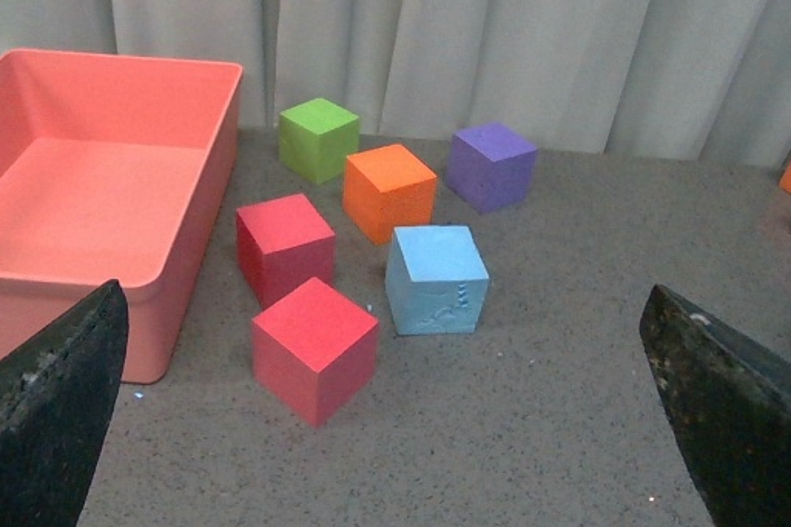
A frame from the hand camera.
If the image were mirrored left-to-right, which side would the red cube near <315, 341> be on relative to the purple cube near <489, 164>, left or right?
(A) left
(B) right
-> (B) right
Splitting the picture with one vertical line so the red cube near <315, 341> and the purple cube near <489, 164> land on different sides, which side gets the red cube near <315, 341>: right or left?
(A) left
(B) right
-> (A) left
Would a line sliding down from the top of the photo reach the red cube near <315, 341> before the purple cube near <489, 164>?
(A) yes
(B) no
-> (B) no
